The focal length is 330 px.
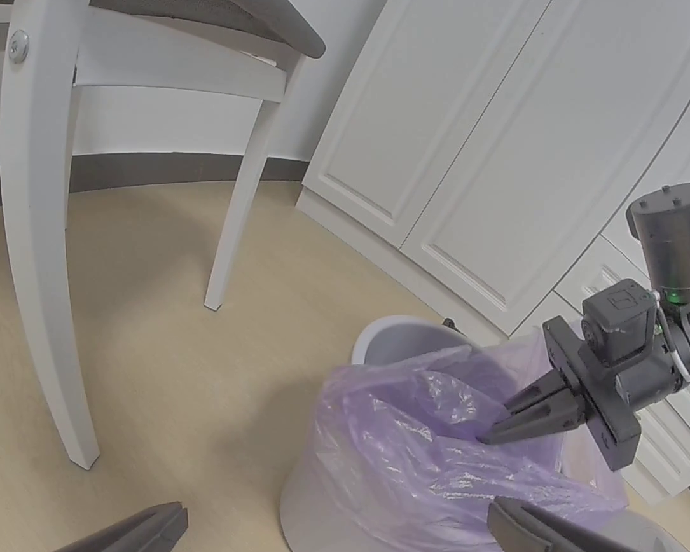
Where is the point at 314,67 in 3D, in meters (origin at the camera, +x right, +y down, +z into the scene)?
(-0.097, -0.731, 1.085)

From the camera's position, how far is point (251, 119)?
102.1 cm

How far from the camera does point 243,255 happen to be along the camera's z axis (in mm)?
745

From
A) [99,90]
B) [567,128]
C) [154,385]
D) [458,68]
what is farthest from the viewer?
[458,68]

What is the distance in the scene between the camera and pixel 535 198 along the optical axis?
0.770m

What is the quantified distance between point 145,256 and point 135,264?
0.038 metres

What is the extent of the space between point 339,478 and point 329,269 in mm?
700

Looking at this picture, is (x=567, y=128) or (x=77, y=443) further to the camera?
(x=567, y=128)

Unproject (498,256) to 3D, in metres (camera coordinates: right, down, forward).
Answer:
(0.401, -0.061, 0.841)

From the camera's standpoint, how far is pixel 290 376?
1.669 feet

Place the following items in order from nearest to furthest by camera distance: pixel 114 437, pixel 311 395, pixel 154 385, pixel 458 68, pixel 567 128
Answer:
pixel 114 437 → pixel 154 385 → pixel 311 395 → pixel 567 128 → pixel 458 68

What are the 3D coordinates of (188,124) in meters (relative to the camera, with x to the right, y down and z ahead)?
(-0.420, -0.432, 0.845)

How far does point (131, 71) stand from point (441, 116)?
844 millimetres

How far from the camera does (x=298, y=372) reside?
52.2 cm

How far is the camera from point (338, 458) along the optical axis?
19.2 cm

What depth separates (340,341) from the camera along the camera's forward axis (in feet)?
2.105

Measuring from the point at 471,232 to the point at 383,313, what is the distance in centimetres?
32.3

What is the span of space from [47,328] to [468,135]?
3.008ft

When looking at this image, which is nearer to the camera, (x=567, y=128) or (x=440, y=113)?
(x=567, y=128)

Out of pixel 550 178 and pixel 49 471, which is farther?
pixel 550 178

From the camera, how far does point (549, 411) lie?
18.6cm

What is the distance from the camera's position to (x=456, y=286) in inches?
35.73

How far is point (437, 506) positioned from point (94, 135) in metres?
0.919
